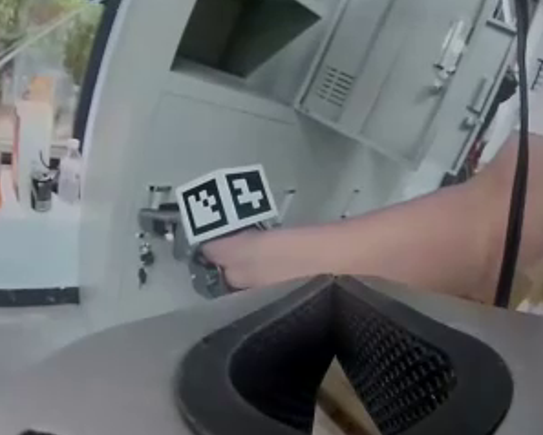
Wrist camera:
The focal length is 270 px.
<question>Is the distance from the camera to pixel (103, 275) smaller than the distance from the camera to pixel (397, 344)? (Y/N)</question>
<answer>N</answer>
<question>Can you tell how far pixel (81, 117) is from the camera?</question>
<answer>approx. 0.863 metres</answer>
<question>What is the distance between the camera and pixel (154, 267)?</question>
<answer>approx. 0.546 metres</answer>
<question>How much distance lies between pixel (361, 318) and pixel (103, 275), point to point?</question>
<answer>approx. 0.537 metres</answer>
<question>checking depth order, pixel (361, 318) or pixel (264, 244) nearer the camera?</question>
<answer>pixel (361, 318)</answer>
